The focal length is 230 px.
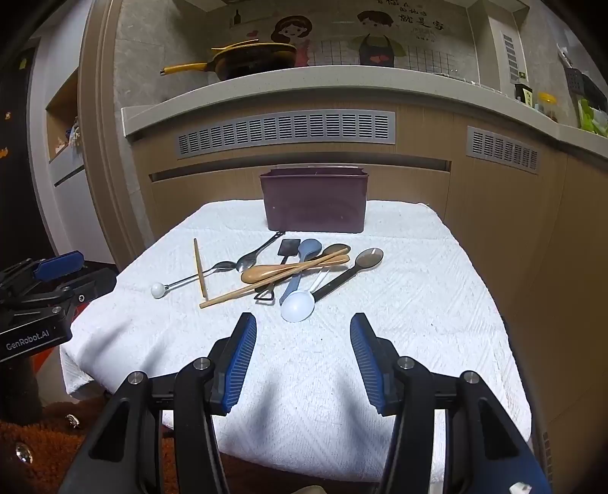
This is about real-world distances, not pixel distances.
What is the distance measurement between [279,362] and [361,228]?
28.4cm

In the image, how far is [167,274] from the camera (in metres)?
0.329

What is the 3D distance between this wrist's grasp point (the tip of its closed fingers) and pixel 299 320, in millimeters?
116

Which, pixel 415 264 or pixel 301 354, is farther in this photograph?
pixel 415 264

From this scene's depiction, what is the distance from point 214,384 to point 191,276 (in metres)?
0.275

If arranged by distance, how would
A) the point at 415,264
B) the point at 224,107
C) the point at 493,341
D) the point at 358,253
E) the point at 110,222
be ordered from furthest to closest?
the point at 110,222 > the point at 224,107 > the point at 358,253 > the point at 415,264 > the point at 493,341

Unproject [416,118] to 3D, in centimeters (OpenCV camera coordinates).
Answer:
(26.2, -32.2, 42.4)

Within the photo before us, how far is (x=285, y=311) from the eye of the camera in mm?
248

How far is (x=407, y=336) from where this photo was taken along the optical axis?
0.210 meters

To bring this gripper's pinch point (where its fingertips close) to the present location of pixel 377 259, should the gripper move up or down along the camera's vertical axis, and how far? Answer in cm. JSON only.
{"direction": "up", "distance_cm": 3.4}

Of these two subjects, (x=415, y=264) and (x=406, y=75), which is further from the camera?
(x=406, y=75)

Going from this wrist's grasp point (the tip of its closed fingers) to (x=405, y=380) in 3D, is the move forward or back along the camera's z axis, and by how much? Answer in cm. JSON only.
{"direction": "back", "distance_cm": 6.2}

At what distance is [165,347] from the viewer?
0.210m

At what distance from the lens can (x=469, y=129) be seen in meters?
0.398

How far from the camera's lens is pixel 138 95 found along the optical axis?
511mm

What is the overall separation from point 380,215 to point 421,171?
175mm

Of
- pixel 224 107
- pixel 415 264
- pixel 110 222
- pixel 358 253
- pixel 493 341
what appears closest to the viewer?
pixel 493 341

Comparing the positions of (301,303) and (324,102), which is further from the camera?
(324,102)

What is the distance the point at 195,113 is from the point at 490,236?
90.2cm

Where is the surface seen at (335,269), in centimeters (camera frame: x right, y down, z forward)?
(4.5, 1.6, 31.8)

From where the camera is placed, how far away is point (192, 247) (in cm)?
40.0

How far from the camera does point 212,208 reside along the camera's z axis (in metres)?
0.585

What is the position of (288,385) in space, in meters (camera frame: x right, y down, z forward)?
(-0.012, 0.108, 0.178)

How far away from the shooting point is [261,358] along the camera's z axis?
0.666ft

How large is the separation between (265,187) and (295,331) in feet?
0.865

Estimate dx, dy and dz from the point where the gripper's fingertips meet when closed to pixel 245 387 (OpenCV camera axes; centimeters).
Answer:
(-5.1, 7.6, 4.6)

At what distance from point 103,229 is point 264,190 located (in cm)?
67.2
